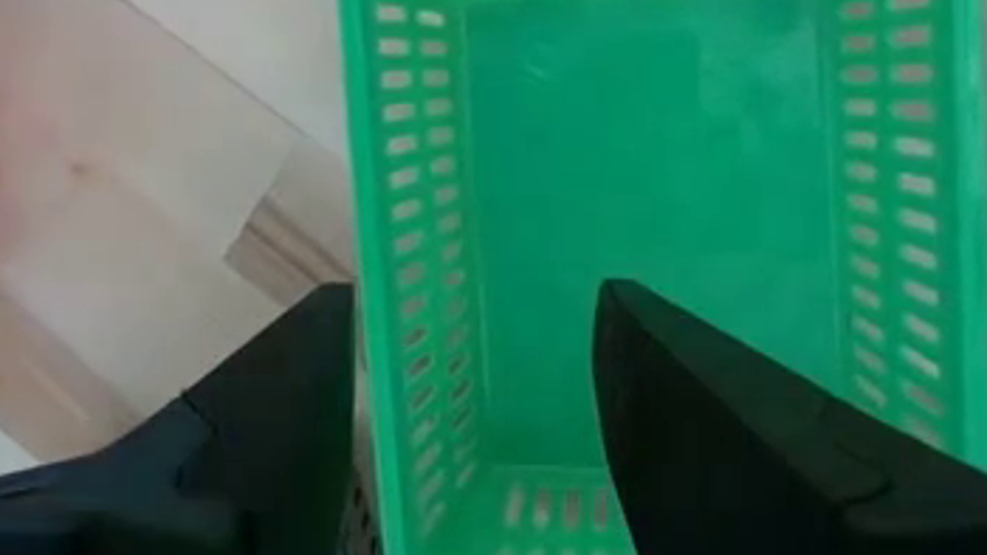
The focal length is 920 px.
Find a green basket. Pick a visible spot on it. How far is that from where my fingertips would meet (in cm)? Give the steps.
Where the fingertips would meet: at (477, 321), depth: about 10.9 cm
Green basket: at (666, 49), depth: about 22.0 cm
Forward = object depth - fingertip depth = 22.0 - 10.9 = 11.1 cm
Right of the fingertips: about 5.6 cm
Down from the fingertips: about -4.7 cm
Total distance = sqrt(forward^2 + right^2 + down^2) = sqrt(11.1^2 + 5.6^2 + (-4.7)^2) = 13.3 cm
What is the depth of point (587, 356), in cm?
23.1
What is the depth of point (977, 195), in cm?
15.5
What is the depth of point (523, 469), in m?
0.238
